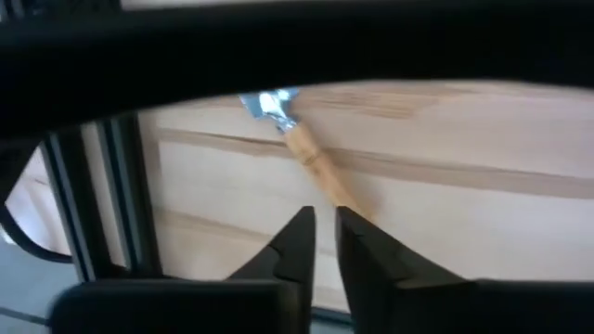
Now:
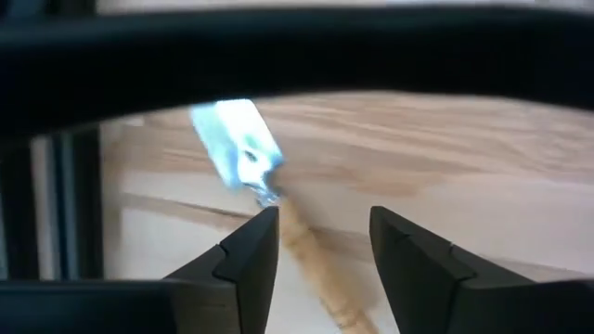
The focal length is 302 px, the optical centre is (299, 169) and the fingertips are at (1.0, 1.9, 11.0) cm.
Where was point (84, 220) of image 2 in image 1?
[129, 154]
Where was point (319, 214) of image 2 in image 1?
[332, 137]
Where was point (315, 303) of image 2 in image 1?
[330, 208]
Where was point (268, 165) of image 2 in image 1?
[286, 96]
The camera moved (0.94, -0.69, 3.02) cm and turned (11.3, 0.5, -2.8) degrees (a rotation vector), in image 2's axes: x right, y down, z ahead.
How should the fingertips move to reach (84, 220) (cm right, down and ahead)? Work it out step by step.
Same point in image 1: (129, 154)
Lens distortion: small
Without the rotation = (129, 154) rotated by (-11.3, -0.5, 2.8) degrees = (124, 205)
Disparity in x = 124 - 84 = 40 px
Pixels from centre = 124 - 299 = -175 px
Depth = (focal length × move right - pixels from centre × move ahead) / disparity = (302 × 0.94 - (-175) × 3.02) / 40 = (283.88 - (-528.5)) / 40 = 812.38 / 40 = 20.3 cm
Right of the camera ≈ -14.6 cm
Down from the camera ≈ 3.5 cm
Offset = (right, down, depth) - fingertips = (-14.6, 3.5, 20.3) - (1.0, 1.9, 11.0) = (-15.6, 1.6, 9.3) cm
Is that point where the fingertips would close? no
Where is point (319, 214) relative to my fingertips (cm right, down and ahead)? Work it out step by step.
Same point in image 1: (332, 137)
Lens distortion: small
Without the rotation = (332, 137) rotated by (-11.3, -0.5, 2.8) degrees = (329, 198)
Disparity in y = 198 - 214 = -16 px
Pixels from centre = 198 - 169 = 29 px
Depth = (focal length × move down - pixels from centre × move ahead) / disparity = (302 × (-0.69) - 29 × 3.02) / (-16) = (-208.38 - 87.58) / (-16) = -295.96 / (-16) = 18.5 cm
Right of the camera = (x - centre x) × depth / focal length = (319 - 299) × 18.5 / 302 = 1.2 cm
Down from the camera = (y - centre y) × depth / focal length = (214 - 169) × 18.5 / 302 = 2.8 cm
Offset = (right, down, depth) - fingertips = (1.2, 2.8, 18.5) - (1.0, 1.9, 11.0) = (0.2, 0.9, 7.5) cm
Is that point where the fingertips would close? no
